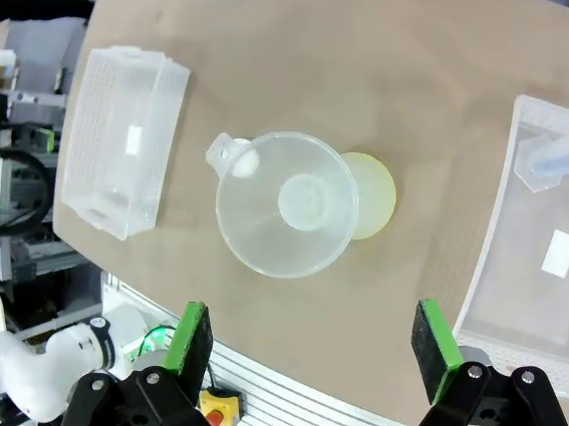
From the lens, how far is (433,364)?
10.5 centimetres

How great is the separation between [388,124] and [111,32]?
0.586 metres

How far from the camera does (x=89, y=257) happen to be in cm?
69.6

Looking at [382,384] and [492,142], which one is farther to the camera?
[382,384]

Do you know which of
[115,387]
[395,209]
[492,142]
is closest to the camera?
[115,387]

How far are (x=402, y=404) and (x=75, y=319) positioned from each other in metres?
2.318

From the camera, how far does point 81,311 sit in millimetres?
2158

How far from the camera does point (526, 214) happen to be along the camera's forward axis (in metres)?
0.353

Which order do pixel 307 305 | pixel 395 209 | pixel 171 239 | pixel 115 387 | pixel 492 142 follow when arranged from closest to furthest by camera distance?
pixel 115 387, pixel 492 142, pixel 395 209, pixel 307 305, pixel 171 239

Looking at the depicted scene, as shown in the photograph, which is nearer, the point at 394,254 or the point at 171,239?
the point at 394,254

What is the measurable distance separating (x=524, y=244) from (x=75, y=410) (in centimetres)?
43.6

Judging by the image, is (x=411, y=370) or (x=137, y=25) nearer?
(x=411, y=370)

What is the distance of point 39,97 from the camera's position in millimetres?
1234

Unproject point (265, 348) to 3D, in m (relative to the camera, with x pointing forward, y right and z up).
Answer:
(0.518, -0.030, -0.203)

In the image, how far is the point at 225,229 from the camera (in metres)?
0.256

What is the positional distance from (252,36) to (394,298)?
41.2 cm

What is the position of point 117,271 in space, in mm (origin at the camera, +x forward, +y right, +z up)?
(652, -326, -113)

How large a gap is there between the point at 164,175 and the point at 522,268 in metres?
0.538

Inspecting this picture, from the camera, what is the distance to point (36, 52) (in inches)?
95.62

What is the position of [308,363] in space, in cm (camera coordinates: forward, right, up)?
(48.9, 3.3, -21.6)

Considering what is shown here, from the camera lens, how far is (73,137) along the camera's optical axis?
22.87 inches

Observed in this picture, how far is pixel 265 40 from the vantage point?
476 mm

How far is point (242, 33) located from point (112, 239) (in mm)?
445
